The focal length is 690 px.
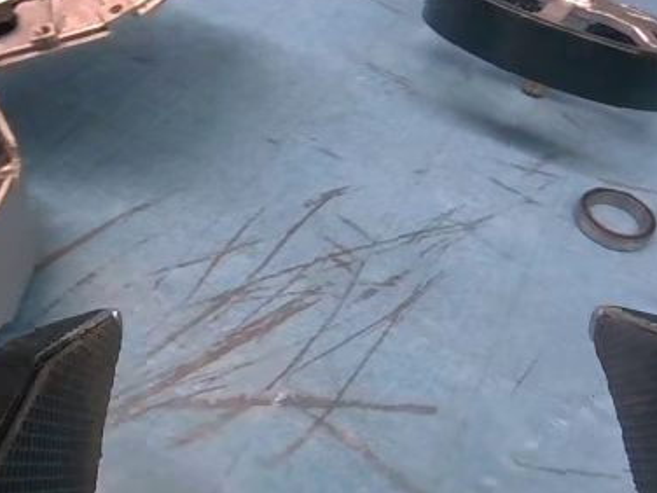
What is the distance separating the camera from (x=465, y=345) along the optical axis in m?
0.154

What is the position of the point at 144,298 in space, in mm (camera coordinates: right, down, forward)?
(-41, 12, 151)

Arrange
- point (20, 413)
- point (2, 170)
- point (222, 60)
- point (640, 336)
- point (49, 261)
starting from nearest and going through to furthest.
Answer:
point (20, 413)
point (640, 336)
point (2, 170)
point (49, 261)
point (222, 60)

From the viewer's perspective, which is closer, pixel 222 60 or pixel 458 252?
pixel 458 252

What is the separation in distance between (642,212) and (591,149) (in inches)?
1.08

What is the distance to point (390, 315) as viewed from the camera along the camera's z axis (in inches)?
6.18

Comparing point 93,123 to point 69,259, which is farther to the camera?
point 93,123

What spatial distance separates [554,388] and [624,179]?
0.266ft

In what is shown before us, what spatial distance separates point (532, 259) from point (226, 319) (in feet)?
0.258

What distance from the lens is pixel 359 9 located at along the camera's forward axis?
248mm

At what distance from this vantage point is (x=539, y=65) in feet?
0.605

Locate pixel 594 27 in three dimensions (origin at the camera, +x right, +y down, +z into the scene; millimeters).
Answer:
(76, -63, 202)

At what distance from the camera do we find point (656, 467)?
88 mm

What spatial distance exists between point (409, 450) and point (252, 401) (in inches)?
1.28

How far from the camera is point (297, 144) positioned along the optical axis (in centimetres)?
19.4

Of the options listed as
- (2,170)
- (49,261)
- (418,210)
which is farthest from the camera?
(418,210)

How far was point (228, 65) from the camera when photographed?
21.6cm

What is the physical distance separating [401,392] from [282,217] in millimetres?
55

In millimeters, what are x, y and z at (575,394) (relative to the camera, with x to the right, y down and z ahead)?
(53, 32, 150)

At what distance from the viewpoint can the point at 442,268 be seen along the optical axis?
0.555 feet

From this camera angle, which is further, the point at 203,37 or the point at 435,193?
the point at 203,37

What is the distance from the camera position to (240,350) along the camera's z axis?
145mm

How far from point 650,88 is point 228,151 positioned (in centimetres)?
11.4
